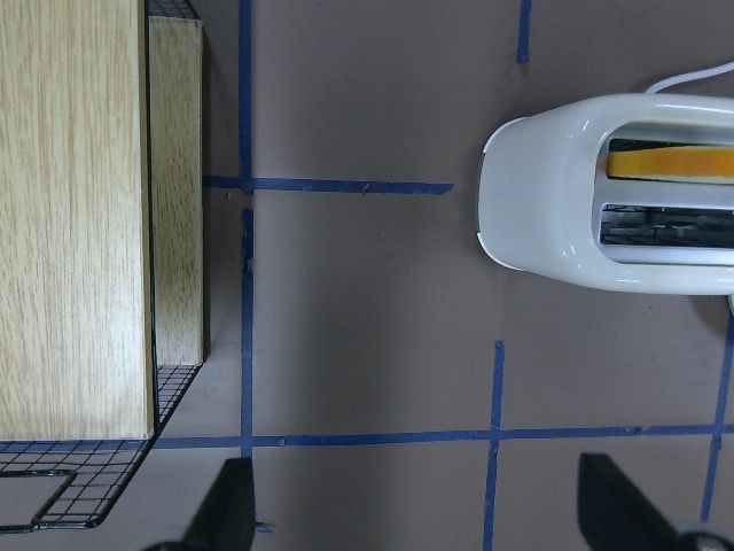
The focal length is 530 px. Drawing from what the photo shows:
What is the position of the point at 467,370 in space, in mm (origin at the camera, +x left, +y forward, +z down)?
(-94, 513, 89)

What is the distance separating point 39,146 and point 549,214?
0.300 m

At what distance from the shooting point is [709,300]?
1.750 feet

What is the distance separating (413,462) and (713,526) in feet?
1.137

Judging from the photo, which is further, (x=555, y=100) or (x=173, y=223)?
(x=555, y=100)

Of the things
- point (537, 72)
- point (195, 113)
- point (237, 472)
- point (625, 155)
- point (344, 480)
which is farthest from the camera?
point (344, 480)

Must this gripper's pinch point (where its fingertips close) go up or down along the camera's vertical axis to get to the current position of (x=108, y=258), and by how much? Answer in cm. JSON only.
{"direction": "up", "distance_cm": 6.8}

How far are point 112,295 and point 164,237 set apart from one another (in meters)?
0.169

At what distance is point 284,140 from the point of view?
46.2 cm

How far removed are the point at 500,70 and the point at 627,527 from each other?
0.436 meters

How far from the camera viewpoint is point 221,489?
0.417 feet

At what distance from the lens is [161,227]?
44.8cm

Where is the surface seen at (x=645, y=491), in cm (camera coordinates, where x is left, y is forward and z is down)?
(-28.8, 55.6, 22.5)

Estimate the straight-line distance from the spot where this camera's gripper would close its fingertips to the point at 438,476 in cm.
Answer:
39.4

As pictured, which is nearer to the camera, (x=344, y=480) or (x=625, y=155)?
(x=625, y=155)

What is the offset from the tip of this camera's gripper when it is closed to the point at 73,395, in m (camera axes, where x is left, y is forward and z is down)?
(0.177, 0.136, 0.008)

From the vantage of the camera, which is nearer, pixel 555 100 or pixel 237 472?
pixel 237 472

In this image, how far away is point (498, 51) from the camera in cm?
47.3

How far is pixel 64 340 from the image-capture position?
0.955ft

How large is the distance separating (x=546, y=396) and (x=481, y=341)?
0.090 metres

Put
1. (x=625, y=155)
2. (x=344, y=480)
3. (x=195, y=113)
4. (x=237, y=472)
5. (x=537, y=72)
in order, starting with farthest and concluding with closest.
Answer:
(x=344, y=480) → (x=537, y=72) → (x=195, y=113) → (x=625, y=155) → (x=237, y=472)

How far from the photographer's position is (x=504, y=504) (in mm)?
538

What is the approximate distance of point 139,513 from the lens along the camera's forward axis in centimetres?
49.4

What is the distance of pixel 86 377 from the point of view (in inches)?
11.61

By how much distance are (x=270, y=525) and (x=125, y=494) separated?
0.449 ft

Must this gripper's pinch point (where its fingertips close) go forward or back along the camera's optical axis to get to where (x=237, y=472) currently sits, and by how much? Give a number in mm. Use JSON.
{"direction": "back", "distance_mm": 24}

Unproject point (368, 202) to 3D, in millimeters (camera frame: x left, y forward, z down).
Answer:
(1, 478, -68)
